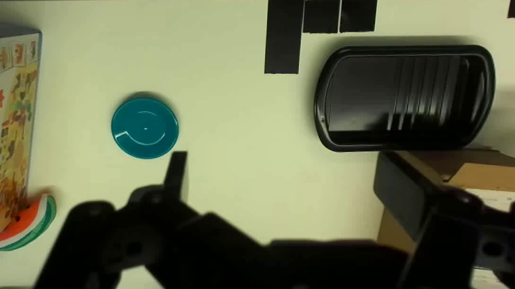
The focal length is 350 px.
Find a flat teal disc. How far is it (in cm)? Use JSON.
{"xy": [146, 125], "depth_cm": 51.9}
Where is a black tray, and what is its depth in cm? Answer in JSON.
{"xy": [406, 97], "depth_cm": 51.5}
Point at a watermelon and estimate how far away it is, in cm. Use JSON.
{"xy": [28, 219], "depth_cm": 52.3}
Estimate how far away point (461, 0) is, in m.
0.477
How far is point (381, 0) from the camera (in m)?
0.475
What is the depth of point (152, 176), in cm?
55.0
